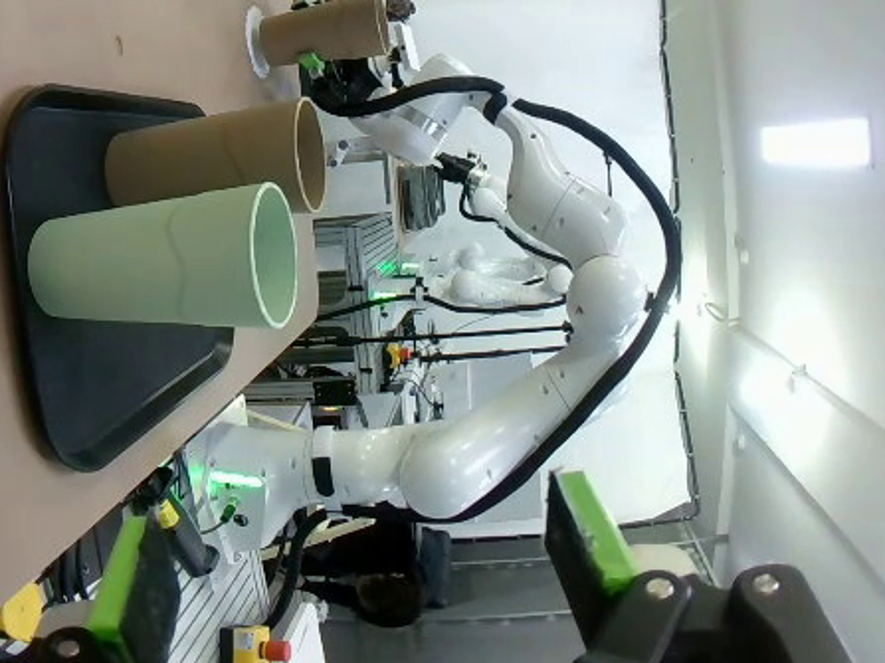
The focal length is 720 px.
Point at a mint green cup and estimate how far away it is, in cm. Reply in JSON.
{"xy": [206, 260], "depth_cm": 38.6}
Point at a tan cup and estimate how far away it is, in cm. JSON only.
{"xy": [264, 143], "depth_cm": 49.4}
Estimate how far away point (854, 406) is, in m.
2.45
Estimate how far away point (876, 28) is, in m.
2.18
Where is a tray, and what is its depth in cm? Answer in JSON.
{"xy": [105, 380], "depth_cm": 51.0}
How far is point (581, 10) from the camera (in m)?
3.32
